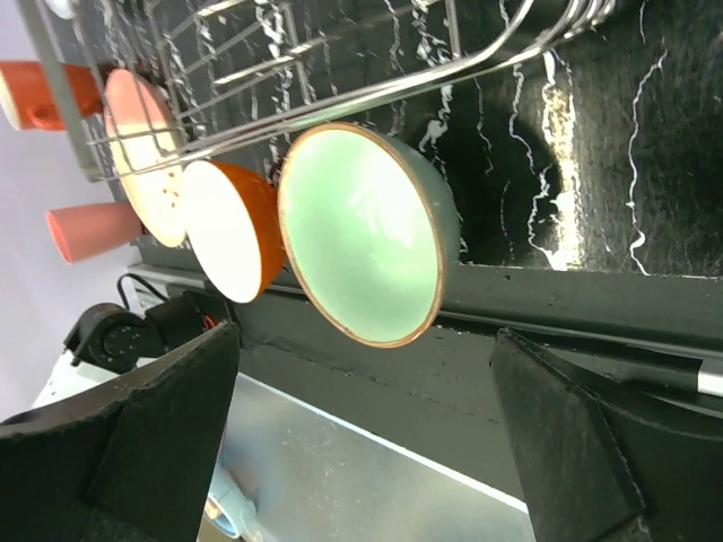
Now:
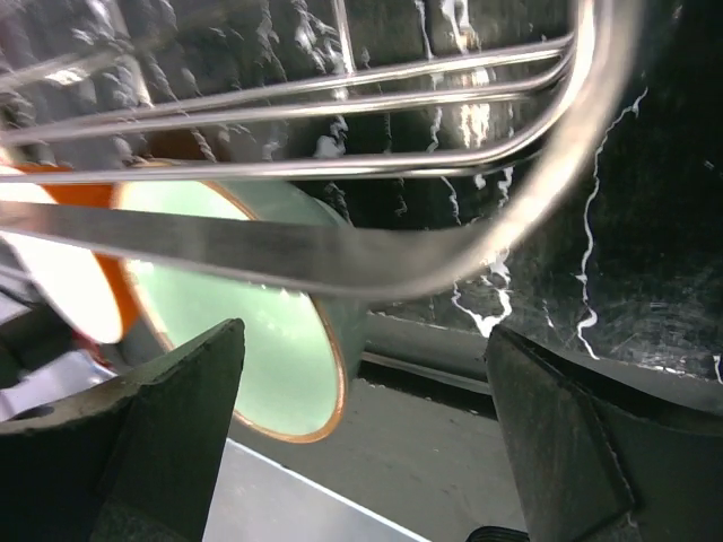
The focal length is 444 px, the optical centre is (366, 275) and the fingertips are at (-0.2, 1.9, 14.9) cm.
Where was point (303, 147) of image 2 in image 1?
[416, 132]
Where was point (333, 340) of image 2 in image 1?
[439, 240]
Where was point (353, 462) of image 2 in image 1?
[438, 416]
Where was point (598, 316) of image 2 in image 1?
[645, 236]
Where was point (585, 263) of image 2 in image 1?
[632, 191]
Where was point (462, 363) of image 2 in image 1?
[535, 309]
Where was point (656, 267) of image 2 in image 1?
[687, 185]
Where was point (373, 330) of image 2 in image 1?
[462, 286]
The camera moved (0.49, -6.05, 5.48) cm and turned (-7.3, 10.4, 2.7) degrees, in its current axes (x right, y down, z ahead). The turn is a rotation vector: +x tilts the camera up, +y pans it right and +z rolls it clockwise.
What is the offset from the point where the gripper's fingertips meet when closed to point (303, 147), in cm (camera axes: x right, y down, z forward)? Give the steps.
Match in image 1: (416, 132)
Lens distortion: small
Corrected for the turn = (416, 132) rotated by (7.3, -10.4, -2.7) degrees = (327, 66)
Disparity in y = 66 − 147 = -81 px
Pixels from centre = 66 − 275 = -209 px
Depth = (focal length × move down − pixels from centre × move ahead) / disparity = (444 × (-6.05) − (-209) × 5.48) / (-81) = (-2686.2 − (-1145.32)) / (-81) = -1540.88 / (-81) = 19.0 cm
Right of the camera = (x − centre x) × depth / focal length = (303 − 366) × 19.0 / 444 = -2.7 cm
Down from the camera = (y − centre y) × depth / focal length = (147 − 275) × 19.0 / 444 = -5.5 cm
Offset = (right, down, depth) − fingertips = (-2.7, -5.5, 19.0) − (-0.2, 1.9, 14.9) = (-2.5, -7.4, 4.1) cm
Between the fingers? no
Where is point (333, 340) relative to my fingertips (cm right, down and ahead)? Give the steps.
Match in image 1: (439, 240)
Lens distortion: small
Corrected for the turn = (439, 240) rotated by (7.3, -10.4, -2.7) degrees = (355, 181)
Disparity in y = 181 − 340 = -159 px
Pixels from centre = 181 − 275 = -94 px
Depth = (focal length × move down − pixels from centre × move ahead) / disparity = (444 × (-6.05) − (-94) × 5.48) / (-159) = (-2686.2 − (-515.12)) / (-159) = -2171.08 / (-159) = 13.7 cm
Right of the camera = (x − centre x) × depth / focal length = (333 − 366) × 13.7 / 444 = -1.0 cm
Down from the camera = (y − centre y) × depth / focal length = (340 − 275) × 13.7 / 444 = 2.0 cm
Offset = (right, down, depth) − fingertips = (-1.0, 2.0, 13.7) − (-0.2, 1.9, 14.9) = (-0.8, 0.1, -1.2) cm
Between the fingers? yes
